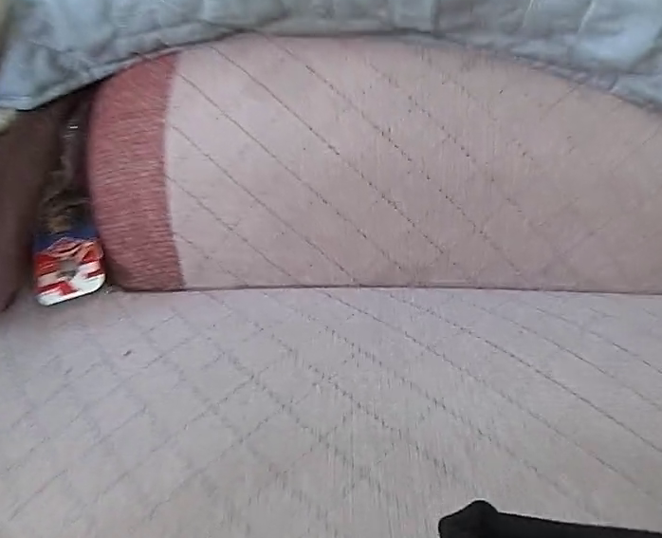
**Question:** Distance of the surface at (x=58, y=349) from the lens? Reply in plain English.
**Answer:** The depth is 398mm.

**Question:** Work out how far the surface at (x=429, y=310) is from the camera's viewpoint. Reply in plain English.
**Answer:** I'd say 430mm.

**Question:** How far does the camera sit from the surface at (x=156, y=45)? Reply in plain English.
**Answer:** 432mm, roughly.

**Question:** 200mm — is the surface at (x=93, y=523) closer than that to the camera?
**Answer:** no

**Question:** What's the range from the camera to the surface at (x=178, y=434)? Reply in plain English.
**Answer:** It's 330mm away.

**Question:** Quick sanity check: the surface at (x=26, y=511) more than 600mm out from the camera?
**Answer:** no

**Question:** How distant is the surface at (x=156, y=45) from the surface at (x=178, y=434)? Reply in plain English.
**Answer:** Around 299mm, point to point.

